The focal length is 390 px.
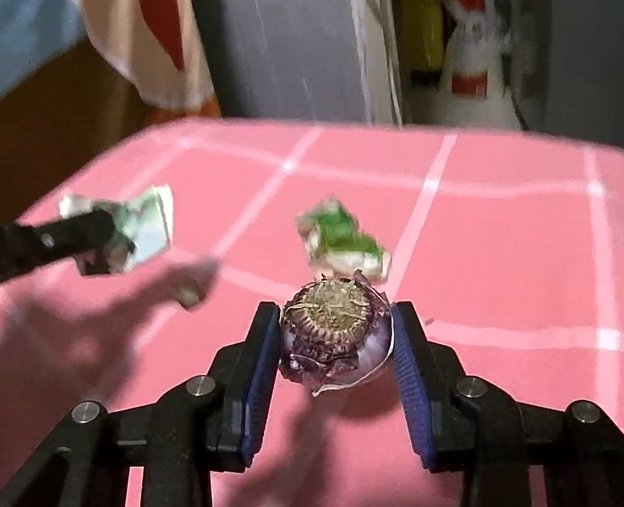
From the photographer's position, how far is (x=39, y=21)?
264 millimetres

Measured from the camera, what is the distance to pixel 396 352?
109mm

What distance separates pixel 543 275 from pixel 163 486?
6.73 inches

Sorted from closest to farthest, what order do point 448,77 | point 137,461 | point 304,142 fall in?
point 137,461 → point 304,142 → point 448,77

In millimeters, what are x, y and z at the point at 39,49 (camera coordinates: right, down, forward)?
(-278, -192, 277)

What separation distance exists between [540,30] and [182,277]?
102.3 cm

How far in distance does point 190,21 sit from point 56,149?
0.860 ft

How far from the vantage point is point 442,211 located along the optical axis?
8.58 inches

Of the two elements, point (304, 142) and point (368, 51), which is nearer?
point (304, 142)

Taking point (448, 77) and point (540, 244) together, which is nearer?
point (540, 244)

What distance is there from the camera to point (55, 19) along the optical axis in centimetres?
28.0

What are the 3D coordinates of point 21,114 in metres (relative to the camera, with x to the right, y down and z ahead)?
(-0.289, -0.125, 0.285)

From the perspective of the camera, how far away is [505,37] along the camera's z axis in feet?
3.806

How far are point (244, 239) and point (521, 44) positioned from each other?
48.05 inches

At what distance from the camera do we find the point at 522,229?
0.185 meters

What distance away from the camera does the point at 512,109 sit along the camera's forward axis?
1216 millimetres

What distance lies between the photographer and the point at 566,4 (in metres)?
0.601

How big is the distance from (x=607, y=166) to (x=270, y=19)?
55.9 centimetres

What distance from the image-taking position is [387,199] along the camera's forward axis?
0.779 feet

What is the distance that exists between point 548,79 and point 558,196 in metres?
0.822

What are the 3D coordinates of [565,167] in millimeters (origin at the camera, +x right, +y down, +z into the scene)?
(159, -50, 202)

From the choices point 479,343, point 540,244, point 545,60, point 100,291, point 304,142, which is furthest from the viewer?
point 545,60

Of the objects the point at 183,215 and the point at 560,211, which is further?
the point at 183,215
